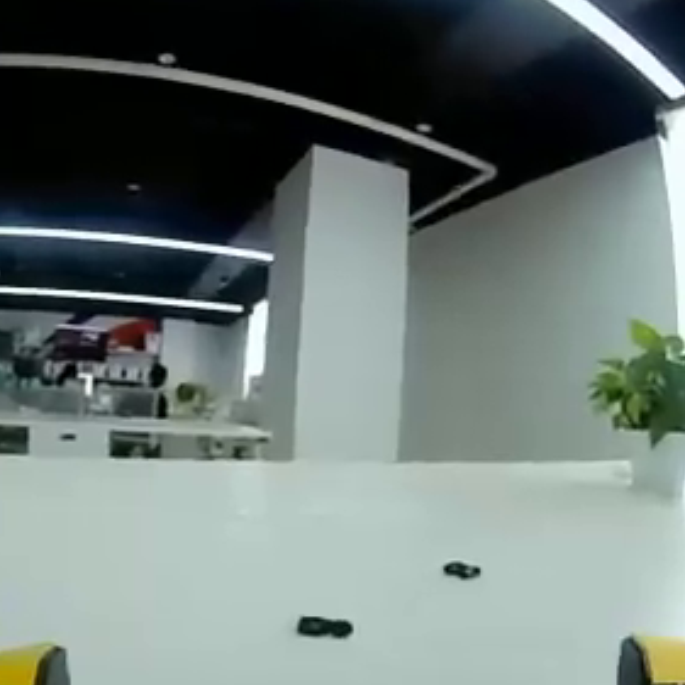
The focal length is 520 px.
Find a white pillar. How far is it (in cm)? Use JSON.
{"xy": [340, 210], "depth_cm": 325.0}
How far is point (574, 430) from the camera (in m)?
2.655
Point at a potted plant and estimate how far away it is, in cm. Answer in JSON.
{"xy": [664, 393], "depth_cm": 91.3}
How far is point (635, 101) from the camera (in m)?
2.089
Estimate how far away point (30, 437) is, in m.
2.069
